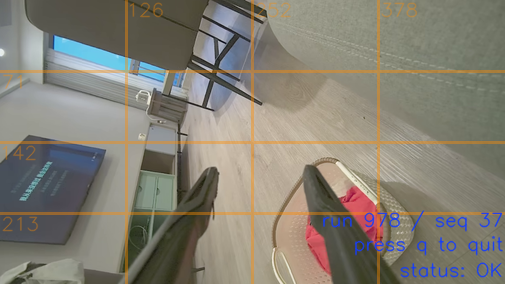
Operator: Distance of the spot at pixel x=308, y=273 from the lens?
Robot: 498 mm.
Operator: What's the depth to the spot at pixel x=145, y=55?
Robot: 862 mm.
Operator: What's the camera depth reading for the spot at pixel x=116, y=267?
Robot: 1643 mm.
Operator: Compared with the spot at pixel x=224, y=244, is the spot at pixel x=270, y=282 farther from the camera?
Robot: No.
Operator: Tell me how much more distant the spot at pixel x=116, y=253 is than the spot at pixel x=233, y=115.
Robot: 246 mm.
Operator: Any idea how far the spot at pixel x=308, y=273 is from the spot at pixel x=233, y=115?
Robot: 1133 mm.
